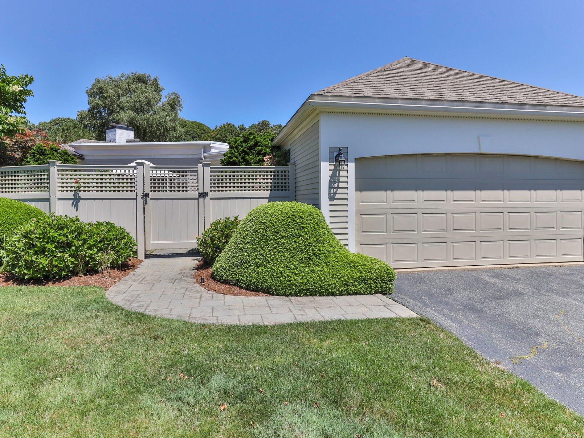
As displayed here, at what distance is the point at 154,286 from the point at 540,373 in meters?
4.77

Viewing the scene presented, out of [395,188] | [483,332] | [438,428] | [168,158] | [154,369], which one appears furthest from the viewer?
[168,158]

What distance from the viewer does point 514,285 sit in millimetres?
5254

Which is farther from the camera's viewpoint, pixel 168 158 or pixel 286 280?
pixel 168 158

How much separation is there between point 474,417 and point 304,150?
5387 mm

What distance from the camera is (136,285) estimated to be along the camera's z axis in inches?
196

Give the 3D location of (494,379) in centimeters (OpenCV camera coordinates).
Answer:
(154, 122, 248)

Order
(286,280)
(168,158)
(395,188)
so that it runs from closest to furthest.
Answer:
(286,280) → (395,188) → (168,158)

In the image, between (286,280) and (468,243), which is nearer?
(286,280)

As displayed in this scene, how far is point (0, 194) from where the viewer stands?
6.91m

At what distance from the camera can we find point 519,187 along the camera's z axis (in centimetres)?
648

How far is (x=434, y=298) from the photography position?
4.59 m

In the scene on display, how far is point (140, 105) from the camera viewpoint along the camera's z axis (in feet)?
82.4

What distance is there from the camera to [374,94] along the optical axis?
5.68 meters

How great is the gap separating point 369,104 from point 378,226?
7.40 ft

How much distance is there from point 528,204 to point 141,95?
89.8 ft

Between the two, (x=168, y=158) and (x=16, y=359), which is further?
(x=168, y=158)

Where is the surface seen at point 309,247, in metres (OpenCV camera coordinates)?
(0.25, 0.42, 4.69)

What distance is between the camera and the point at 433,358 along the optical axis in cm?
277

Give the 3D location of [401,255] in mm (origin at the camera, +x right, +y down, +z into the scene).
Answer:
(2131, 698, 6200)

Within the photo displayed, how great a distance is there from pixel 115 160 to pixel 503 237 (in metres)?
12.5

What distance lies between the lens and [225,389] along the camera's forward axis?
2.23 m

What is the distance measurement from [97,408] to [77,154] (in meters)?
11.7
